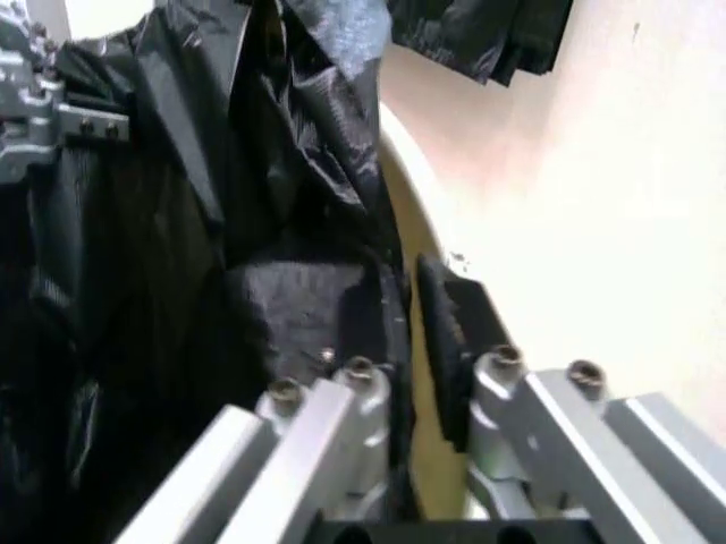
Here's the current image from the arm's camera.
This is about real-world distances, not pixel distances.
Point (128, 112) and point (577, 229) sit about 39.1 centimeters from each other.
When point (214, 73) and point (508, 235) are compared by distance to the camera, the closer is point (214, 73).
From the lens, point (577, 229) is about 37.6 centimeters away.
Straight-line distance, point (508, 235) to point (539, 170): 6.1 centimeters.
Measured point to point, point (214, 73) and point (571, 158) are 34.1 centimeters apart.
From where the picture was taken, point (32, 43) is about 16.1 centimeters away.
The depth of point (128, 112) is 17.4 centimeters.
